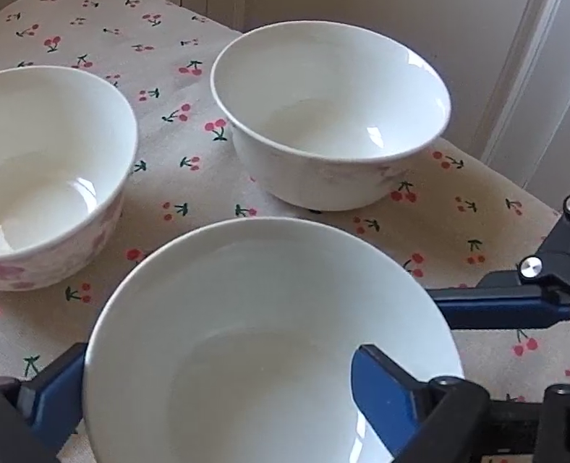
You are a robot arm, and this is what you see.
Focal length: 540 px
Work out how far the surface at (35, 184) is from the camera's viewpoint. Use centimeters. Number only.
24.7
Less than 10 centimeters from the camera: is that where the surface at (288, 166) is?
no
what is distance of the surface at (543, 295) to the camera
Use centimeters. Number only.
14.8
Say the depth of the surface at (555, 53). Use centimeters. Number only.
55.6
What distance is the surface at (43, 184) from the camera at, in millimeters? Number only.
248
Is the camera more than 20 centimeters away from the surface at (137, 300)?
no
